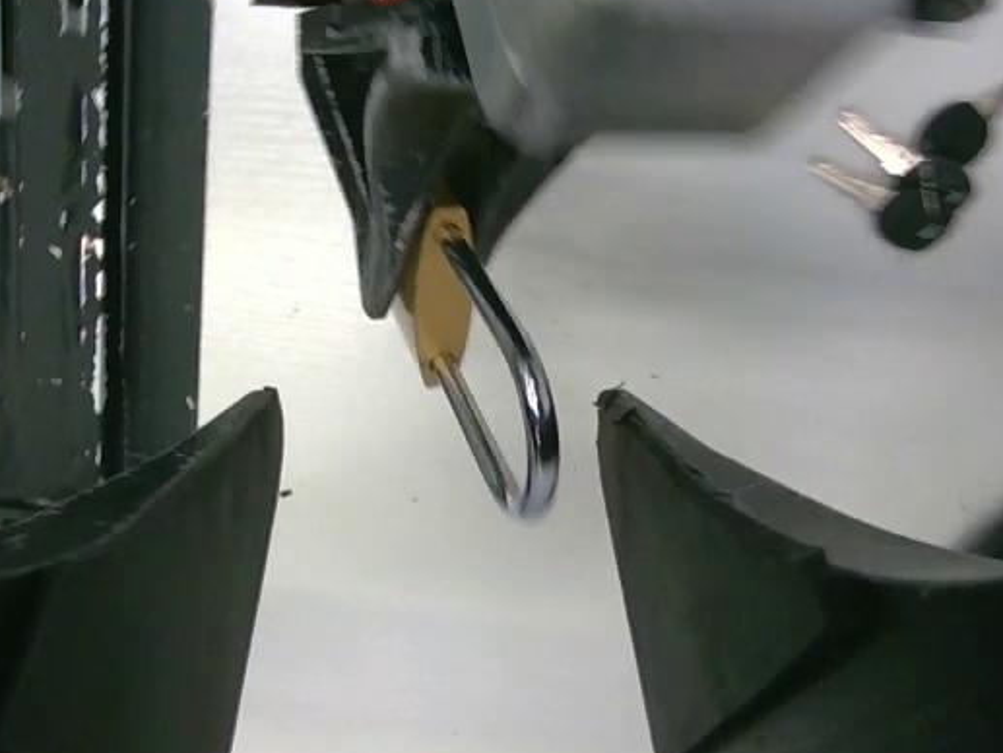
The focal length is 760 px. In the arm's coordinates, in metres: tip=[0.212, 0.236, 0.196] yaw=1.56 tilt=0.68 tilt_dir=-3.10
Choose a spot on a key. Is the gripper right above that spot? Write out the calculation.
Key: at (957, 130)
Going straight down, the gripper lands at: (452, 334)
Offset right in the image: about 0.203 m
Offset up in the image: about 0.059 m
Image right, in the arm's axes = (cos(yaw), sin(yaw)) = (cos(1.56), sin(1.56)) = (0.011, 1.000)
Image up, in the arm's axes = (-sin(yaw), cos(yaw)) = (-1.000, 0.011)
Move = offset right * image right + offset up * image up = 0.203 * (0.011, 1.000) + 0.059 * (-1.000, 0.011) = (-0.057, 0.204) m
Target = tip + move = (0.212, 0.236) + (-0.057, 0.204) = (0.155, 0.440) m
Distance to move = sqrt((-0.057)^2 + 0.204^2) = 0.212 m
Lined up (within 0.02 m)? 0.212 >= 0.02, so no
